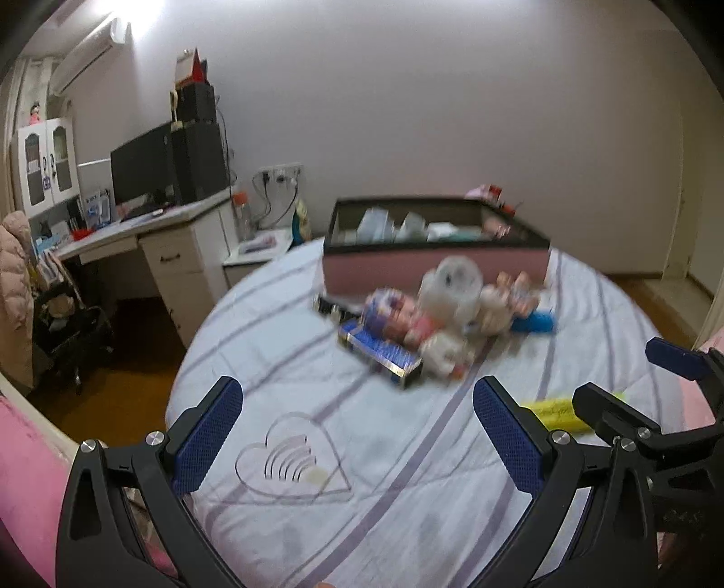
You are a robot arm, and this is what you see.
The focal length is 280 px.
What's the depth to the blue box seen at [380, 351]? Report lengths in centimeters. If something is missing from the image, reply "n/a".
About 21.0 centimetres.
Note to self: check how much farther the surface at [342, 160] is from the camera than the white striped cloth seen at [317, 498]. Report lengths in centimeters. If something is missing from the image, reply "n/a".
About 115.7 centimetres.
